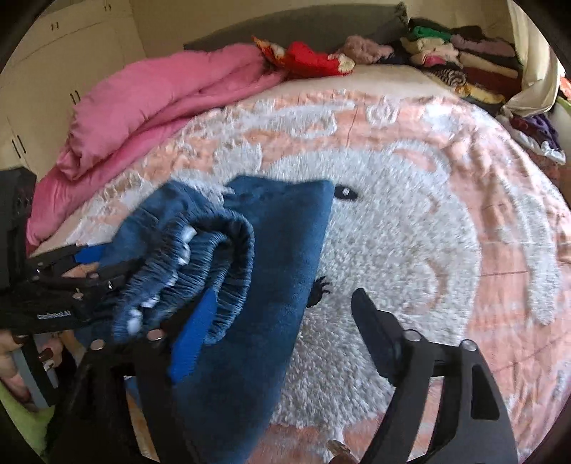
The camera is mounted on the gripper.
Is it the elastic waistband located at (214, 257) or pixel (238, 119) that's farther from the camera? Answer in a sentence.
Ranking the elastic waistband located at (214, 257) and pixel (238, 119) by depth, the farther comes out as pixel (238, 119).
